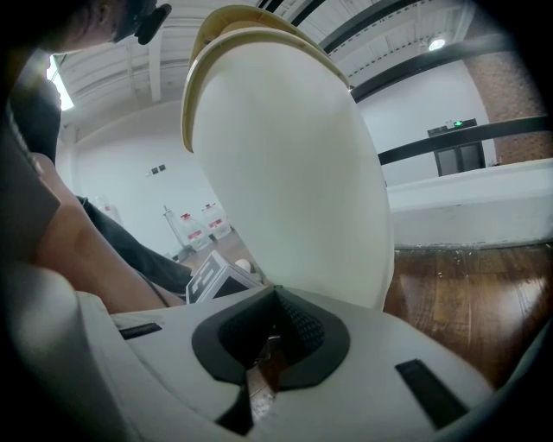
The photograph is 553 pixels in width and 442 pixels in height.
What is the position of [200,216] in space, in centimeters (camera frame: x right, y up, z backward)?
(-121.8, 5.2, -195.9)

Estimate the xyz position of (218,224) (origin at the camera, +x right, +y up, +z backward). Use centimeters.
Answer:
(-91.5, -8.7, -197.7)

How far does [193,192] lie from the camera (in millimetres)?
1928

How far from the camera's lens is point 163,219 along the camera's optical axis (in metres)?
1.680

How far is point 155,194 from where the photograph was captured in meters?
1.622

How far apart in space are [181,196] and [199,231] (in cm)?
66.9

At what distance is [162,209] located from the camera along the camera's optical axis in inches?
65.92

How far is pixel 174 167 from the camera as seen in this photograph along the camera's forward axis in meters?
1.790

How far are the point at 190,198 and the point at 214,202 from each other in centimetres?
40.9

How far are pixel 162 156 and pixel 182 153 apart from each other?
13.92 inches

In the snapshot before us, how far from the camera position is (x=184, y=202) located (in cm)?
185.5

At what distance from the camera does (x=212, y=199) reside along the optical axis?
2063mm

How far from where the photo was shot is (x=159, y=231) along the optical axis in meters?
1.632

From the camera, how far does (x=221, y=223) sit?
2004 millimetres

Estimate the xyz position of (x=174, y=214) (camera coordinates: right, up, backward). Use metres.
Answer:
(-1.607, 0.078, -1.762)
